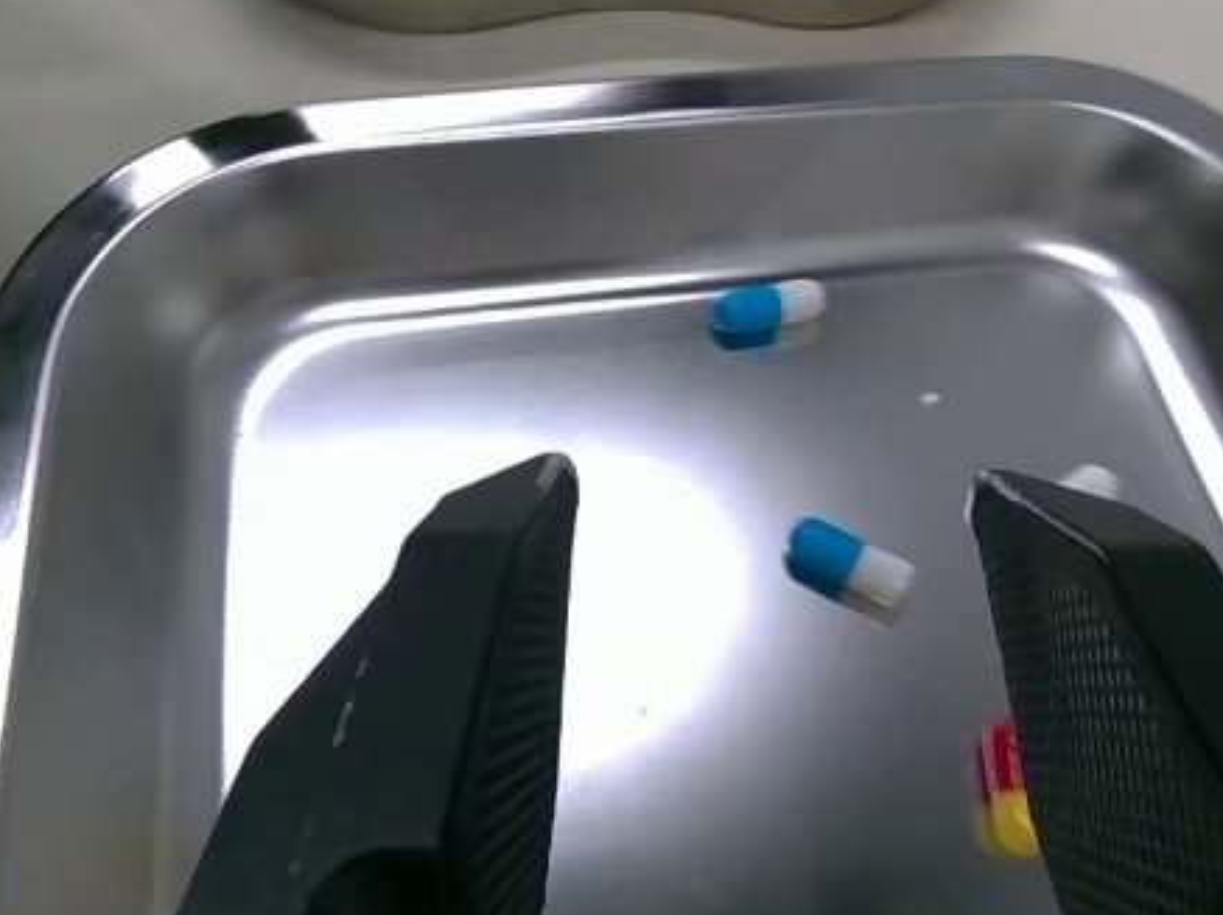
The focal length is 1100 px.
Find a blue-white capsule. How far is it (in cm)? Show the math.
Pixel: (832, 563)
Endpoints: (788, 540), (906, 599)
Apparent span = √((906 - 788)² + (599 - 540)²) = 132 px
Actual span ≈ 2.1 cm
Distance from the camera = focal length × actual span / apparent span = 1100 × 2.1 / 132 = 17.5 cm
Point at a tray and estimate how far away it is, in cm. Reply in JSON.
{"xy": [320, 314], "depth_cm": 18.4}
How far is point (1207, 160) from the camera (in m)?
0.193
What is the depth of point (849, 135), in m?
0.188
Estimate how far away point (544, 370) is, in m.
0.187
